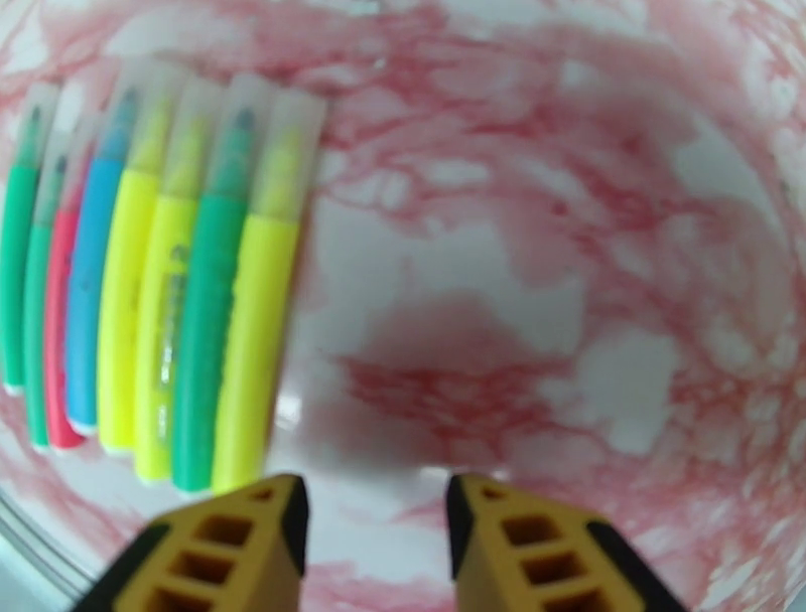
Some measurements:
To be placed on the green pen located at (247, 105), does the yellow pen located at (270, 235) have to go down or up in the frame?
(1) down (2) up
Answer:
(2)
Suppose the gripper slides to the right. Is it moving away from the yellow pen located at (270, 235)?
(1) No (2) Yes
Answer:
(2)
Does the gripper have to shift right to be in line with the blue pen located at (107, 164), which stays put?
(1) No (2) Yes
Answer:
(1)
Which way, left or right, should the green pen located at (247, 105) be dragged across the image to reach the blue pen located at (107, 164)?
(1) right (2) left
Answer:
(2)
